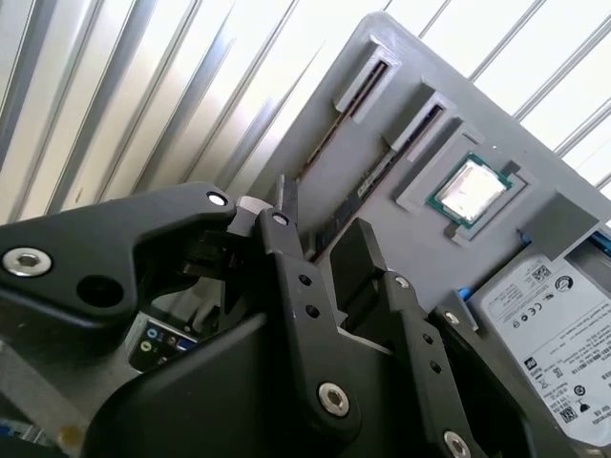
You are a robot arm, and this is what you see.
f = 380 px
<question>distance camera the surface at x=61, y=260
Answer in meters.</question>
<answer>Looks like 0.063 meters.</answer>
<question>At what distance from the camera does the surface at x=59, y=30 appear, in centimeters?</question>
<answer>Somewhere near 19.5 centimeters.</answer>
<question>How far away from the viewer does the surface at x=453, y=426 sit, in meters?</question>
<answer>Looks like 0.070 meters.</answer>
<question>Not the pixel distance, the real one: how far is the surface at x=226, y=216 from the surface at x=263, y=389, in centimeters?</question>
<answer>approx 4.9 centimeters</answer>
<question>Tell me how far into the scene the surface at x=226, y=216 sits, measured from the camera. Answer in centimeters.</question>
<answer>The depth is 10.1 centimeters.</answer>
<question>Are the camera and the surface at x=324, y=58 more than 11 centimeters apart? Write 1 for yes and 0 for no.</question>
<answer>1</answer>
